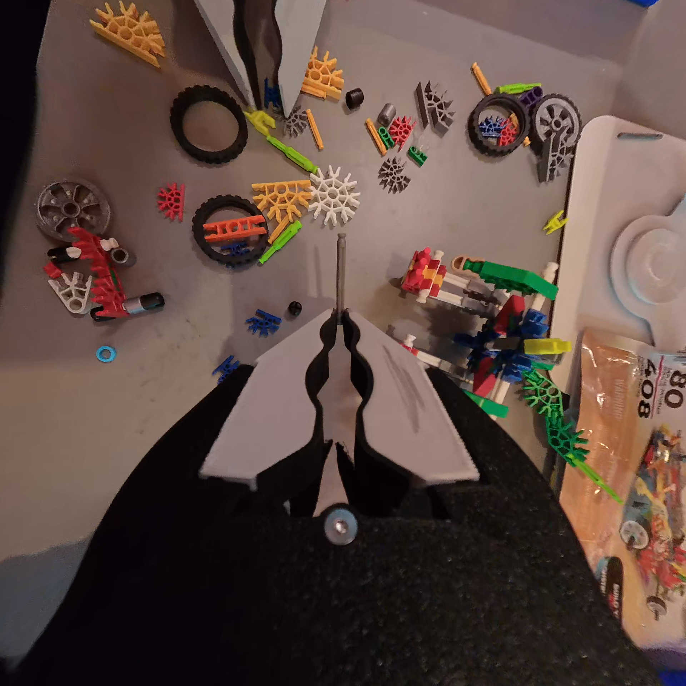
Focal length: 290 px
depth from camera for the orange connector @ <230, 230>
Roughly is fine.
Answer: approximately 18 centimetres
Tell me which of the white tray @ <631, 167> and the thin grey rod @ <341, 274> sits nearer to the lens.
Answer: the thin grey rod
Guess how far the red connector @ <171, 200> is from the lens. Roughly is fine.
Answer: approximately 18 centimetres
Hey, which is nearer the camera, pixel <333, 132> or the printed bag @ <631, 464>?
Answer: pixel <333, 132>
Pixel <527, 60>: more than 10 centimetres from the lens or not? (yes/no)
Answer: yes
